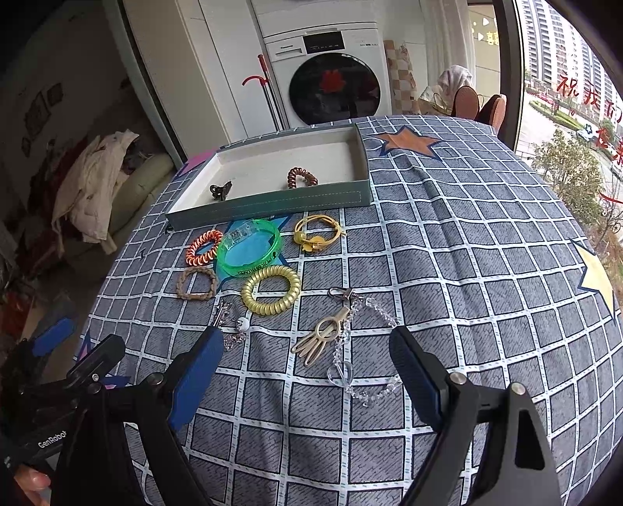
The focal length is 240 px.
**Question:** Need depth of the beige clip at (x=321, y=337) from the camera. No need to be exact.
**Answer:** About 18 centimetres.

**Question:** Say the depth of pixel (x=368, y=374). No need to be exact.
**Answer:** Its depth is about 15 centimetres.

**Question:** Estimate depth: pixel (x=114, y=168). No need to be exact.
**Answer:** 85 centimetres, roughly.

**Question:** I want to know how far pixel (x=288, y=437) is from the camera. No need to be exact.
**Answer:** That's 13 centimetres.

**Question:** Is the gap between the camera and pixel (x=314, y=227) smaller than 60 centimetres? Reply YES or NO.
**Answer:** YES.

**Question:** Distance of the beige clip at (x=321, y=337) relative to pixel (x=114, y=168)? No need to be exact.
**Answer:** It's about 130 centimetres.

